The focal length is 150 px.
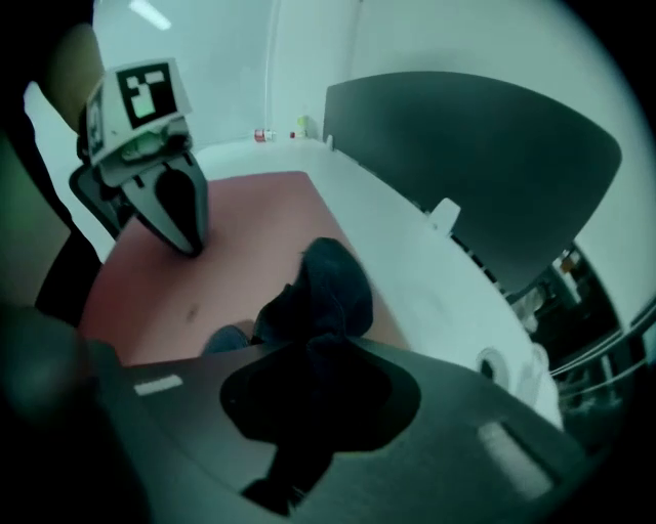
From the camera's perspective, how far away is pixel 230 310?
0.119 meters

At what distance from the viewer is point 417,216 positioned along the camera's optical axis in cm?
24.1

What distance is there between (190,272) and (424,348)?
0.244 m

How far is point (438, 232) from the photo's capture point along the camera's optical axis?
0.710ft

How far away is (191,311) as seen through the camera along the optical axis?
11.2 centimetres

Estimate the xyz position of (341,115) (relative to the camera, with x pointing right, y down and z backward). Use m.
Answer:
(0.049, -0.488, -0.410)

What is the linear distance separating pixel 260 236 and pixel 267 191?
12.0 centimetres

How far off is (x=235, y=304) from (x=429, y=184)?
0.320m

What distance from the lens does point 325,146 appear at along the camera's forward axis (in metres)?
0.554

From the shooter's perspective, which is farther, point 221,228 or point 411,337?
point 221,228

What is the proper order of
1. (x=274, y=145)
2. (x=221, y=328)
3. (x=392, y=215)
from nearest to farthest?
1. (x=221, y=328)
2. (x=392, y=215)
3. (x=274, y=145)

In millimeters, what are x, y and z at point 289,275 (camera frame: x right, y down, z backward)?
(-37, 16, -147)

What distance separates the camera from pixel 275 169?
34.0 centimetres

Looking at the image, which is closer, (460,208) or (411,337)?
(411,337)

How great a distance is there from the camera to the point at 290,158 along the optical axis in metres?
0.413

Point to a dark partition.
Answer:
(481, 163)

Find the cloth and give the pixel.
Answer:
(330,280)

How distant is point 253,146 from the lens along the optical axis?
0.524 meters

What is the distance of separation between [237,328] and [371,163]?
0.430 metres
